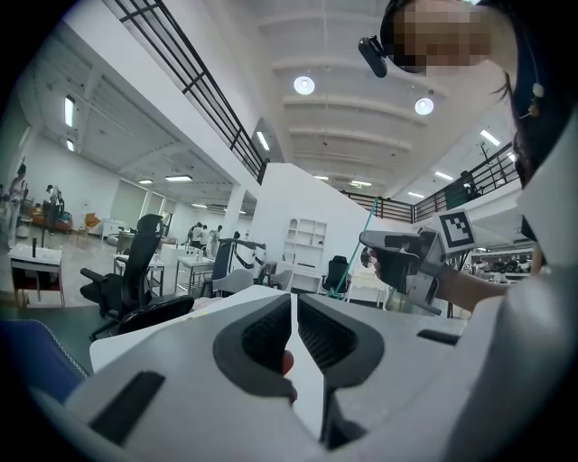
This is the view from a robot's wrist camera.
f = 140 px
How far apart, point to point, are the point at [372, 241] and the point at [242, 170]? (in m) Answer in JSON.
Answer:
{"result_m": 3.28}
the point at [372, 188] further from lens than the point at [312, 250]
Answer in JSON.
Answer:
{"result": true}
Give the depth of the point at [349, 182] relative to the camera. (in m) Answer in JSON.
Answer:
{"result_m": 7.41}
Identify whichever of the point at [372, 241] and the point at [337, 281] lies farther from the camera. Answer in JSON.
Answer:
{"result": "point at [337, 281]"}
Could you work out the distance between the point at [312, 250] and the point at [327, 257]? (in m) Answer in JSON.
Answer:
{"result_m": 0.42}
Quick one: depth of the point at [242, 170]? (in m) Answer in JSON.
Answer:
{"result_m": 2.92}
